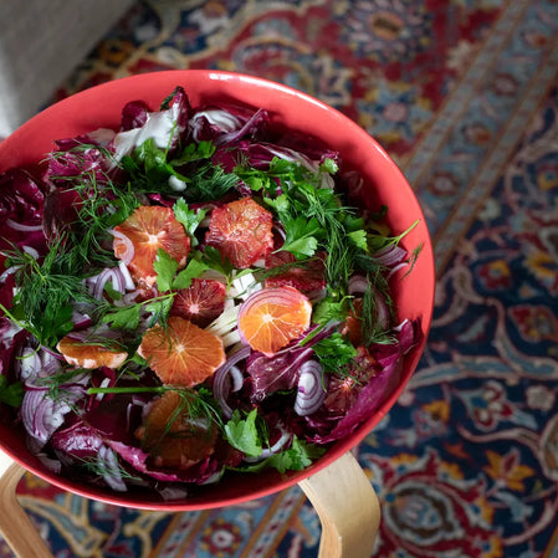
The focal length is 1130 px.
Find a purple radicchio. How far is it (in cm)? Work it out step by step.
Pixel: (367, 390)
Opposite edges: (317, 443), (418, 324)
Apparent span = √((418 - 317)² + (443 - 324)²) = 156 px
Real span ≈ 10.3 cm
Distance from the camera = focal length × real span / apparent span = 1130 × 10.3 / 156 = 74.6 cm
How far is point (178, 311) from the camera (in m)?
0.774
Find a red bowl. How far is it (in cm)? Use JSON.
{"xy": [97, 114], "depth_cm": 84.3}
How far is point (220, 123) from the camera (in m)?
0.825
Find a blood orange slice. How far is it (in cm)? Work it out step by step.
Pixel: (182, 352)
Opposite edges: (141, 344), (224, 361)
Apparent span = √((224 - 141)² + (361 - 344)²) = 85 px
Real span ≈ 5.6 cm
Distance from the camera = focal length × real span / apparent span = 1130 × 5.6 / 85 = 74.4 cm
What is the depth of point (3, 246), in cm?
80.4
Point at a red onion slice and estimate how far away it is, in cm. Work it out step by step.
Pixel: (229, 379)
Opposite edges: (220, 409), (242, 346)
Apparent span = √((242 - 220)² + (409 - 346)²) = 67 px
Real span ≈ 4.6 cm
Distance from the camera = focal length × real span / apparent span = 1130 × 4.6 / 67 = 77.6 cm
